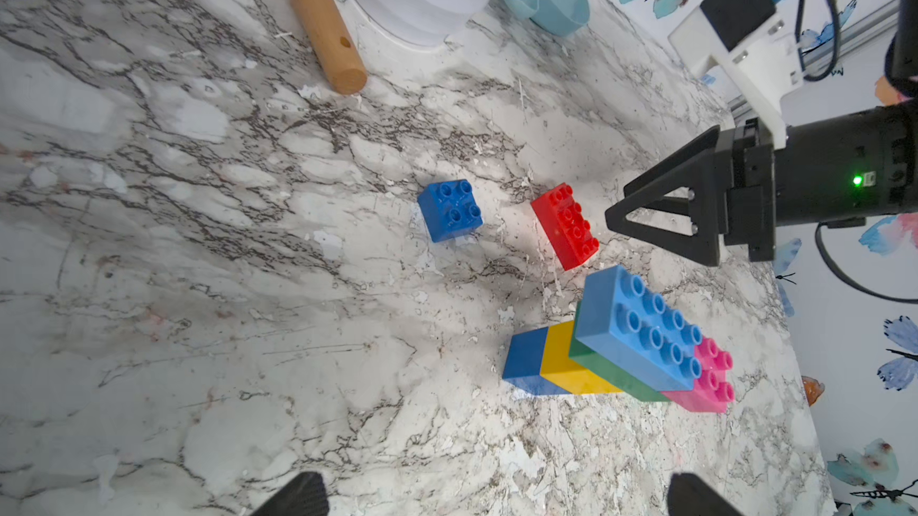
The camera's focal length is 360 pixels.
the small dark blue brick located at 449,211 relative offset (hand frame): 0.03 m left, 0.03 m up, 0.16 m forward
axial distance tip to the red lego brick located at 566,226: 0.22 m
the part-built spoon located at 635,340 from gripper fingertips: 0.09 m
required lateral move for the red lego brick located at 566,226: right
